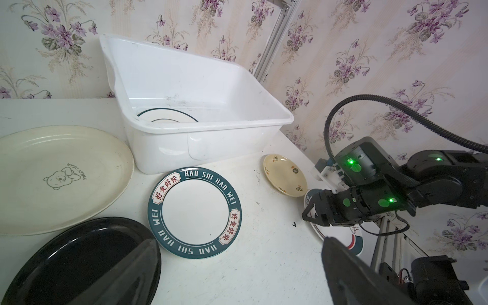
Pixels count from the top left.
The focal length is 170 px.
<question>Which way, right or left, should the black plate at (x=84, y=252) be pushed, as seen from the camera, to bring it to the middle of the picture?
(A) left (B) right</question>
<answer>(B) right</answer>
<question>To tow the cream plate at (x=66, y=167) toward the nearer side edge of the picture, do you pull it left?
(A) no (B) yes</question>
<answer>(B) yes</answer>
